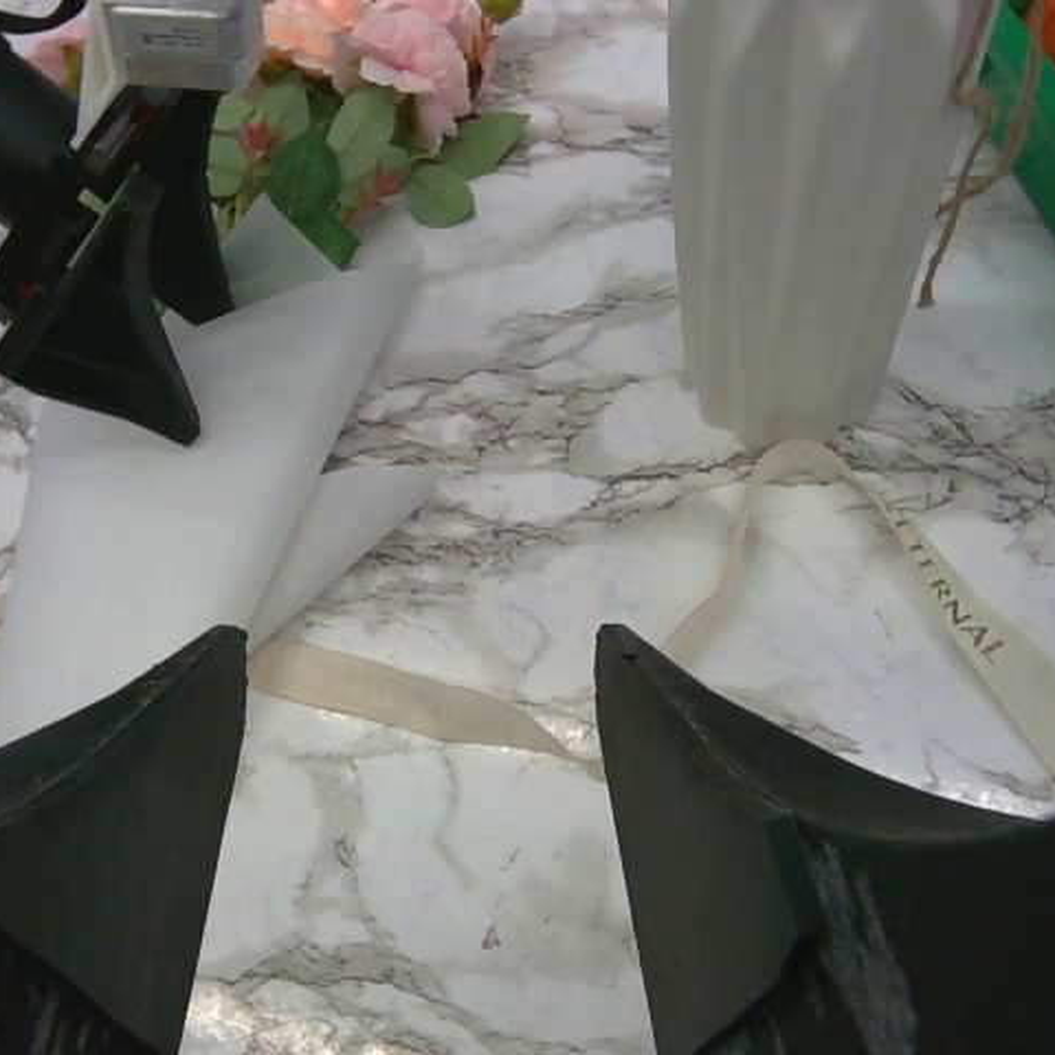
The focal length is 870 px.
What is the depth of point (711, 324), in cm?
31.0
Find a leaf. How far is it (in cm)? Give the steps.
Location: (438, 192)
Endpoints: (407, 196), (473, 196)
Span in pixels = 473 - 407 = 66 px
Actual span ≈ 3.7 cm
Depth = focal length · actual span / span in pixels = 870 · 3.7 / 66 = 48.8 cm
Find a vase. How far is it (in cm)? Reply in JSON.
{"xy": [814, 110], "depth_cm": 20.6}
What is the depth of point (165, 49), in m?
0.272
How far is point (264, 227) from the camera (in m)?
0.431
